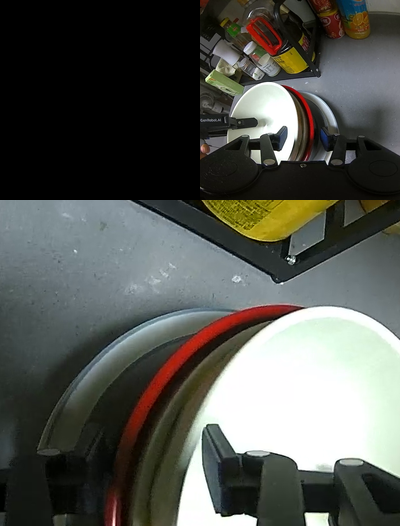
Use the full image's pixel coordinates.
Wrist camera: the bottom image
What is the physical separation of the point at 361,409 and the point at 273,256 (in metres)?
0.13

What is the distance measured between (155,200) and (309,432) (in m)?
0.17

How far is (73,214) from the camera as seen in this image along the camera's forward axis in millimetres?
241

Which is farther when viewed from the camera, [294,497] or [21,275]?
[21,275]

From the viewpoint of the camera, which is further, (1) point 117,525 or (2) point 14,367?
(2) point 14,367

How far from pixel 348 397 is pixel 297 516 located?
13.7cm

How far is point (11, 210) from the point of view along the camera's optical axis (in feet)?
0.73

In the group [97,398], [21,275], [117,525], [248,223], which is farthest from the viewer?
[248,223]

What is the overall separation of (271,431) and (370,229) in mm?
130

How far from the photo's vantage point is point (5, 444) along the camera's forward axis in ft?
0.67

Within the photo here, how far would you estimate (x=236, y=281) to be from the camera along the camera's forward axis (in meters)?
0.29

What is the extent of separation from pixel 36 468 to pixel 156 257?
7.70 inches

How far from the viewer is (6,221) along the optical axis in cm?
21.9

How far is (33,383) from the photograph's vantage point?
21.6 cm

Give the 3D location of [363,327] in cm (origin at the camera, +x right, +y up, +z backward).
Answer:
(6.5, 1.3, -16.0)

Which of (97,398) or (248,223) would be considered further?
(248,223)

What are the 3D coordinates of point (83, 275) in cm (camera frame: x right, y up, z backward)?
(-6.7, 5.1, -23.8)

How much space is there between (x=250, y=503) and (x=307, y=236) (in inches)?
11.03

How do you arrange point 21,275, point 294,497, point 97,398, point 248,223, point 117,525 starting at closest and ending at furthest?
point 294,497
point 117,525
point 97,398
point 21,275
point 248,223

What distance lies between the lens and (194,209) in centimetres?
25.7

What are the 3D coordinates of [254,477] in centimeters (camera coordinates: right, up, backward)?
(1.4, -2.9, -10.6)

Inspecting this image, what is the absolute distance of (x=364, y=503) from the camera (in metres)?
0.08

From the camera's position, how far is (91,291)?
24.0 centimetres
